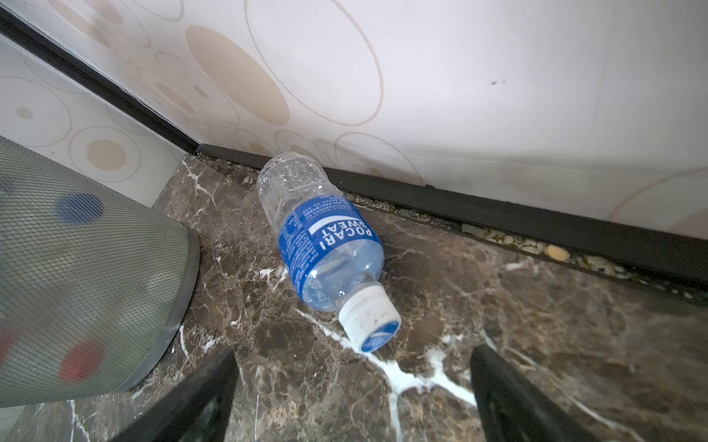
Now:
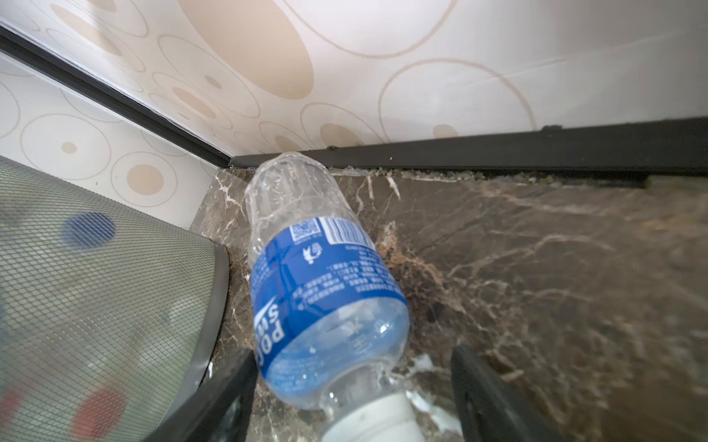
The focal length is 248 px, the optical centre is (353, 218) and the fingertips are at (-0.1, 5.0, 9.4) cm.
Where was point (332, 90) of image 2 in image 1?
[302, 128]
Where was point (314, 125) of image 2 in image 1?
[285, 144]
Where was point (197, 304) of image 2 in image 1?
[173, 278]
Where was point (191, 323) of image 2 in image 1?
[167, 293]
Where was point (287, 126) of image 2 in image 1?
[263, 138]
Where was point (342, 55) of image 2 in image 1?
[310, 112]
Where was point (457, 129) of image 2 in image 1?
[382, 173]
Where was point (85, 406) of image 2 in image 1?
[72, 353]
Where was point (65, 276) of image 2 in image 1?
[60, 243]
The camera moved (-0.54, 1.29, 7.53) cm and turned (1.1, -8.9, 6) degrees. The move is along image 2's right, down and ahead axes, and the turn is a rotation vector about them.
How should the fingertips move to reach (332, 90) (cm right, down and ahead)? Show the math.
Match in image 1: (302, 128)
Lens distortion: small
With the camera's turn undone = (302, 128) rotated by (-1.1, 8.9, -6) degrees = (333, 139)
Disparity in y = 139 − 90 = 49 px
Pixels from centre = 139 − 218 = -79 px
Depth = (focal length × move down − pixels from centre × move ahead) ÷ disparity = (248 × 1.29 − (-79) × 7.53) ÷ 49 = (319.92 − (-594.87)) ÷ 49 = 914.79 ÷ 49 = 18.7 cm
Right of the camera ≈ -1.6 cm
Down from the camera ≈ -9.0 cm
Offset = (right, down, depth) − fingertips = (-1.6, -9.0, 18.7) − (-0.1, 5.0, 9.4) = (-1.5, -14.0, 9.3) cm
Between the fingers? no
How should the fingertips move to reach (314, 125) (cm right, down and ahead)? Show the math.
Match in image 1: (285, 144)
Lens distortion: small
With the camera's turn undone = (285, 144) rotated by (-1.1, 8.9, -6) degrees = (318, 157)
Disparity in y = 157 − 125 = 32 px
Pixels from centre = 157 − 218 = -61 px
Depth = (focal length × move down − pixels from centre × move ahead) ÷ disparity = (248 × 1.29 − (-61) × 7.53) ÷ 32 = (319.92 − (-459.33)) ÷ 32 = 779.25 ÷ 32 = 24.4 cm
Right of the camera ≈ -3.9 cm
Down from the camera ≈ -8.5 cm
Offset = (right, down, depth) − fingertips = (-3.9, -8.5, 24.4) − (-0.1, 5.0, 9.4) = (-3.8, -13.5, 15.0) cm
Between the fingers? no
